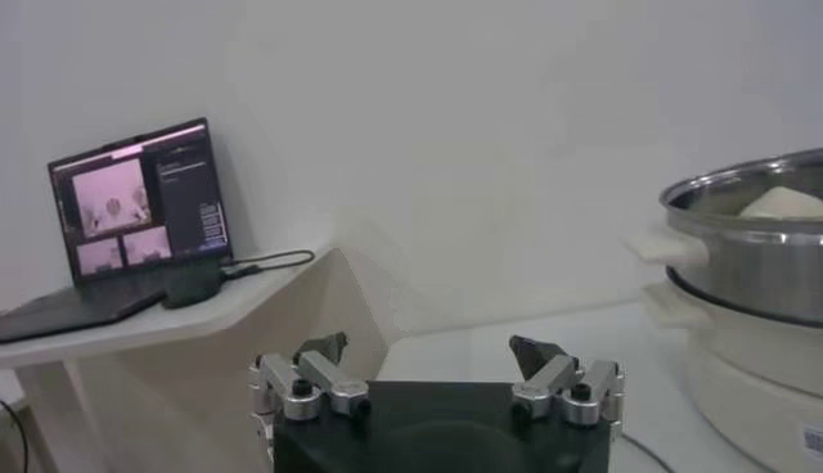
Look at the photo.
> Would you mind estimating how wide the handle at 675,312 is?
34 millimetres
